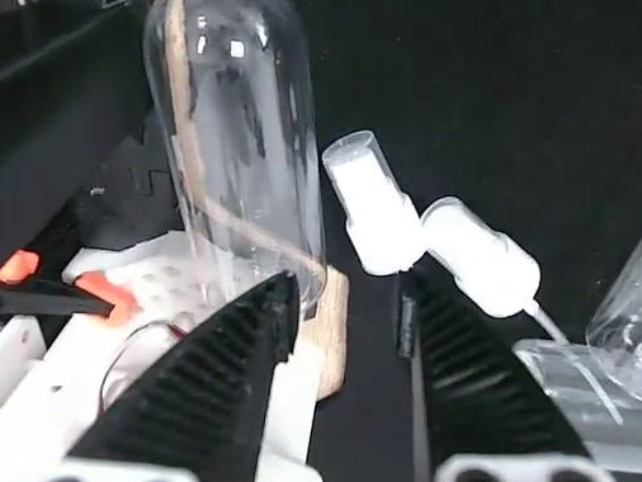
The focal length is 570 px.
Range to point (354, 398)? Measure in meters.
0.254 meters.

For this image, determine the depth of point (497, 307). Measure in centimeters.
19.0 centimeters.

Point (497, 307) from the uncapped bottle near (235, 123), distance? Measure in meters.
0.104 meters.

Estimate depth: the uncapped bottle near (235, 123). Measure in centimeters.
15.0 centimeters.

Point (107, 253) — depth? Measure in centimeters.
21.7 centimeters.

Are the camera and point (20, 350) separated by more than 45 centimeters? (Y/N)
N.

